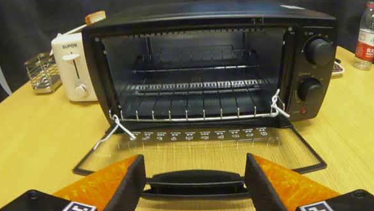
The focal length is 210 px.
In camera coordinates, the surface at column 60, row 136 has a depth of 32 centimeters.
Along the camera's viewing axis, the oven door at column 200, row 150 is 28 centimeters out.
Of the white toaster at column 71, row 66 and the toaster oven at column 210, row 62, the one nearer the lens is the white toaster.
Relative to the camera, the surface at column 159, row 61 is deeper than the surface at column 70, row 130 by 12 centimeters.
